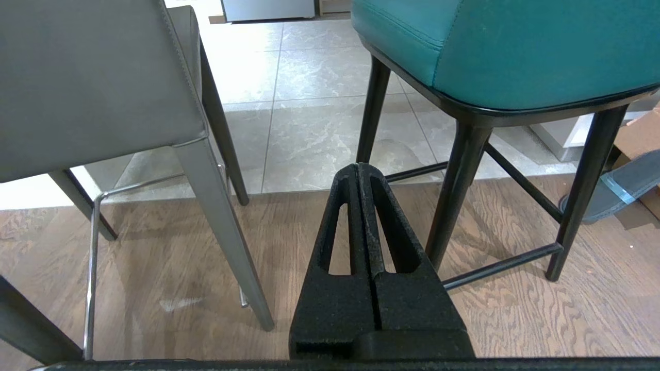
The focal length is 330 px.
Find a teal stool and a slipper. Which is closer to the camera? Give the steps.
Teal stool: at (516, 62), depth: about 33.2 cm
Slipper: at (624, 183), depth: about 87.6 cm
Depths: 33.2 < 87.6
Closer to the camera: teal stool
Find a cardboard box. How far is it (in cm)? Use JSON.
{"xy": [638, 138], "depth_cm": 93.5}
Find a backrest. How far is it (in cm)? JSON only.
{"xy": [99, 99], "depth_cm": 32.2}
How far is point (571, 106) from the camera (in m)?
0.391
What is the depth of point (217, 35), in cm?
207.1
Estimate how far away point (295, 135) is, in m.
1.286
